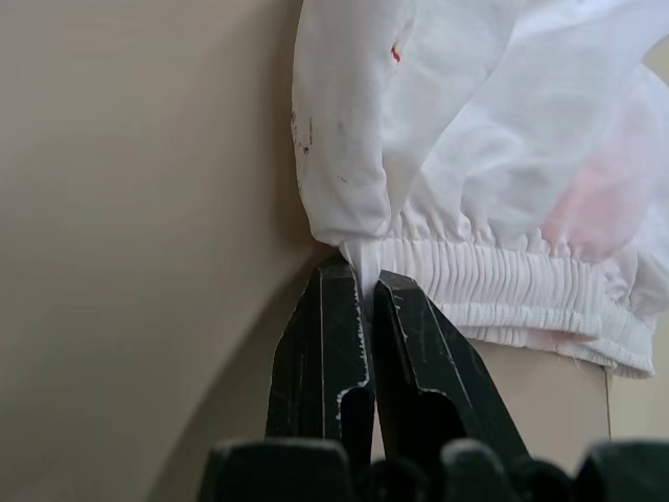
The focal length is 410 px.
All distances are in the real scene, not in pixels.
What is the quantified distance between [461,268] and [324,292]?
0.050m

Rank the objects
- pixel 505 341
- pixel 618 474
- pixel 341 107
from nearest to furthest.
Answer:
pixel 618 474 < pixel 341 107 < pixel 505 341

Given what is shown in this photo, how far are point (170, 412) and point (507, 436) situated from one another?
62 mm

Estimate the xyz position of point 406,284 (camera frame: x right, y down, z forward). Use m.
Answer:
(0.015, 0.007, 0.079)

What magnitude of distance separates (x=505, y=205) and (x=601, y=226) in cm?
4.6

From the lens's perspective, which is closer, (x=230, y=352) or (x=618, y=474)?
(x=618, y=474)

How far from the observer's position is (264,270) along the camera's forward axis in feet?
0.309

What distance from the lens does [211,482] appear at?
0.148 feet

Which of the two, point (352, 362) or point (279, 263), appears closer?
point (352, 362)

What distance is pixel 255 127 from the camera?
0.300ft

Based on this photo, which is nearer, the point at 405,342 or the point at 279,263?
the point at 405,342

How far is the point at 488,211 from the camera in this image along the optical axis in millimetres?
112

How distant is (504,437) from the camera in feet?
0.188

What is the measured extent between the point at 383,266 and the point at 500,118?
2.17 inches

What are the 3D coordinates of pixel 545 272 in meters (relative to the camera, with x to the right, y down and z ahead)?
(0.064, 0.007, 0.122)

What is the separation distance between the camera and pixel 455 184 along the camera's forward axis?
0.107 metres

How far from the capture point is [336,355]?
0.203ft

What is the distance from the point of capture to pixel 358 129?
2.96 inches

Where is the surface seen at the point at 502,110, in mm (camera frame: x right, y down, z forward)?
(48, -38, 113)

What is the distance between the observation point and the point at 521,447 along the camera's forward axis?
57mm

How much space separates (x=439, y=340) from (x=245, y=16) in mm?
77

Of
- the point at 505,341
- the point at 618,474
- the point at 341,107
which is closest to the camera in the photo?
the point at 618,474

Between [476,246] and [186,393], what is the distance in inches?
3.16
